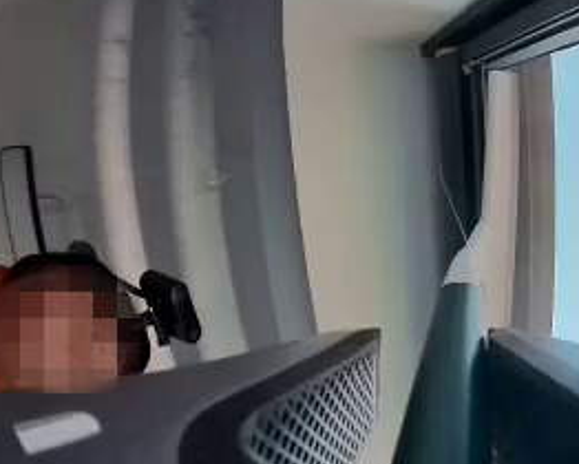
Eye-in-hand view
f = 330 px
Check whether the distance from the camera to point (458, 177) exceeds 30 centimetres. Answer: Yes
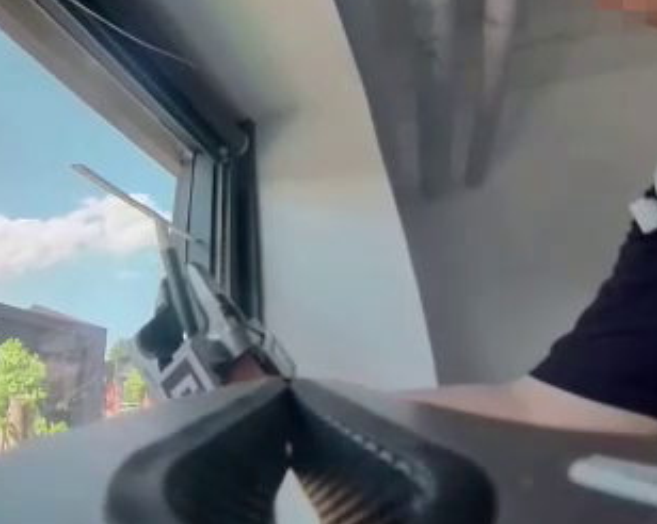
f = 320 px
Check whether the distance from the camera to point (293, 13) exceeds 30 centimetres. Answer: Yes
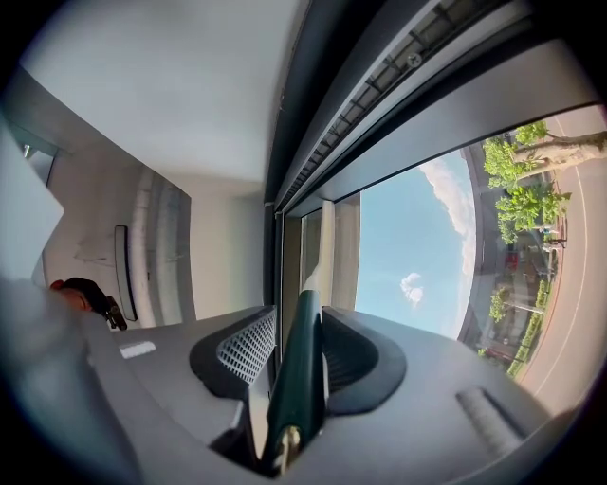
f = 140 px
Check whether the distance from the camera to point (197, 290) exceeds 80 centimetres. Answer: No
